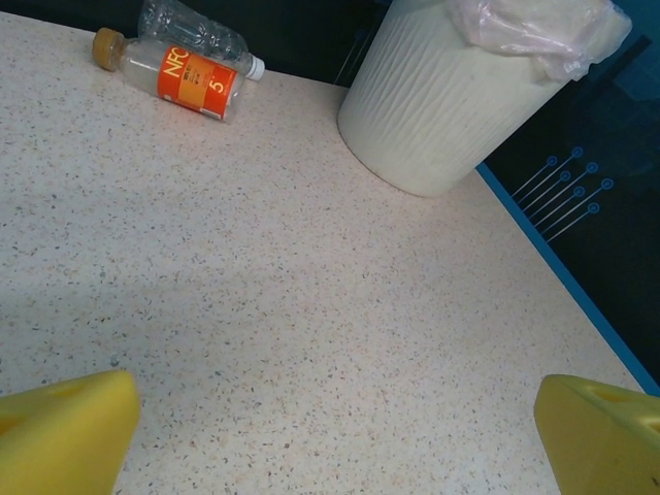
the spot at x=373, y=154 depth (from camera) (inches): 22.2
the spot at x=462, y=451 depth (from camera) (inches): 14.2
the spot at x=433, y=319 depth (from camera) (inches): 17.8
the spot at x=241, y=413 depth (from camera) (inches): 11.6
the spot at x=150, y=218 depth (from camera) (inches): 14.2
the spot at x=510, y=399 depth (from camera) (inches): 16.9
